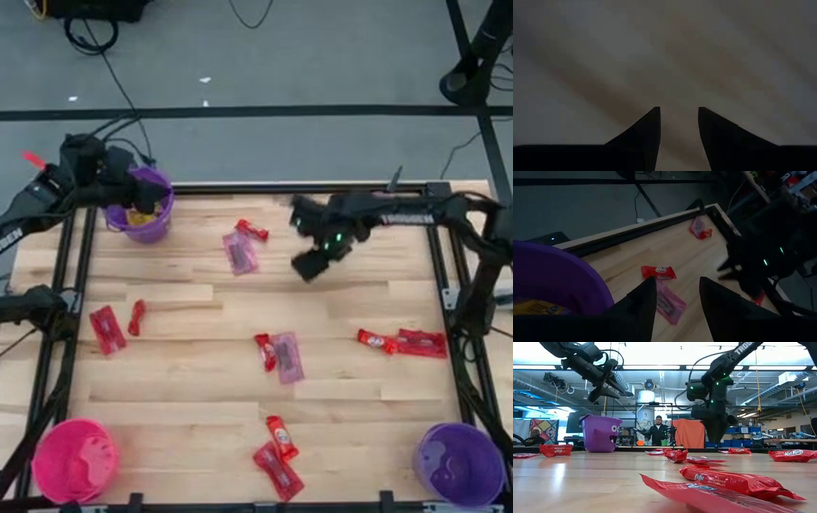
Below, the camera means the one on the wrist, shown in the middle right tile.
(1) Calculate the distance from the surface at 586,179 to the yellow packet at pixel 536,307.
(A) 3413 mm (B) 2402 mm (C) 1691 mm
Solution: C
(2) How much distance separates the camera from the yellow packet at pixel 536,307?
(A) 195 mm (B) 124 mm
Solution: A
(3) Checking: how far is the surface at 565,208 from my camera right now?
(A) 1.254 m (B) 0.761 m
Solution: A
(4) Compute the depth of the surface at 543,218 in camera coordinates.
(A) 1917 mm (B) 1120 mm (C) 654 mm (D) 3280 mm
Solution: B
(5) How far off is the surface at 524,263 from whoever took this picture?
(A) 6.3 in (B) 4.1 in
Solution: A
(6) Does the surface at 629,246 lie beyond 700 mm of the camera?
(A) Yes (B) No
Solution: B
